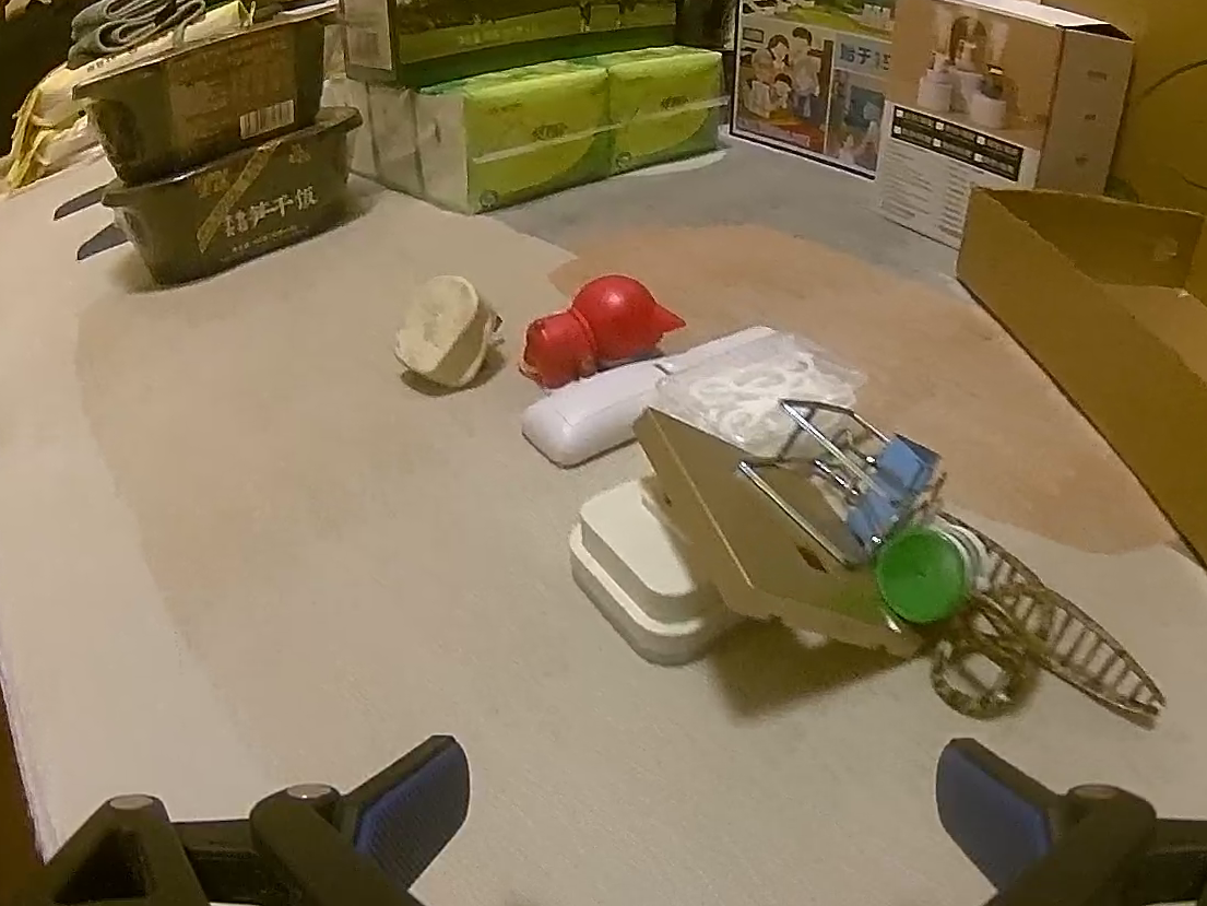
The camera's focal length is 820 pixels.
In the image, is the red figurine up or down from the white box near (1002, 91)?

down

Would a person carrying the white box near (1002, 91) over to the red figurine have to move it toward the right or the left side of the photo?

left

